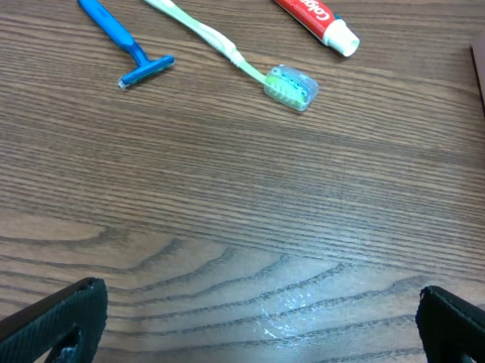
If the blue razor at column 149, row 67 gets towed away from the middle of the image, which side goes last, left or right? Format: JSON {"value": "right"}
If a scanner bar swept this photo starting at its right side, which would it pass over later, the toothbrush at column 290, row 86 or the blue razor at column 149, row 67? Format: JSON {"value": "the blue razor"}
